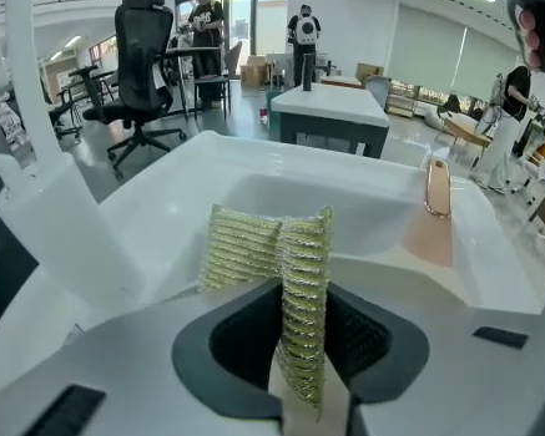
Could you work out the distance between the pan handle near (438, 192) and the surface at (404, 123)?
Approximately 390.7cm
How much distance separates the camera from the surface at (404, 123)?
Approximately 276.9cm
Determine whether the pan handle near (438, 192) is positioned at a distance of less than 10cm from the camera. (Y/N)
N
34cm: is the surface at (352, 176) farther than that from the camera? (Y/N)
N
